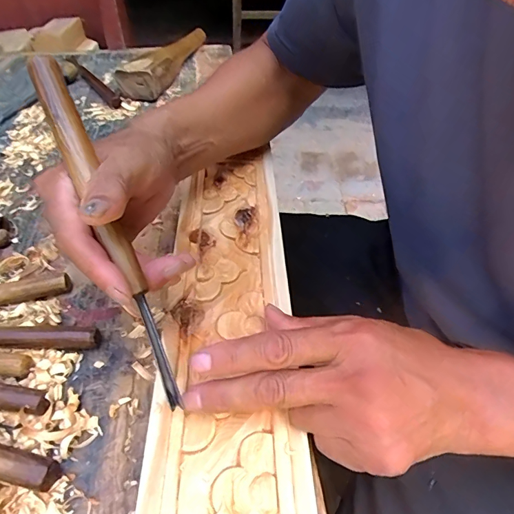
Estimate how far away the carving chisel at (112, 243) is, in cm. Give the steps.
Endpoints: (38, 55), (180, 405)
True size ~ 22.5 cm
Size in pixels = sqrt((180 - 38)**2 + (405 - 55)**2) = 378 px
Focal length ~ 400 px
Depth = focal length * true size / size in pixels = 400 * 22.5 / 378 = 23.8 cm
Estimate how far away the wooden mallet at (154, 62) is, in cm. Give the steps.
Endpoints: (116, 83), (206, 37)
True size ~ 17.8 cm
Size in pixels = sqrt((206 - 116)**2 + (83 - 37)**2) = 101 px
Depth = focal length * true size / size in pixels = 400 * 17.8 / 101 = 70.5 cm
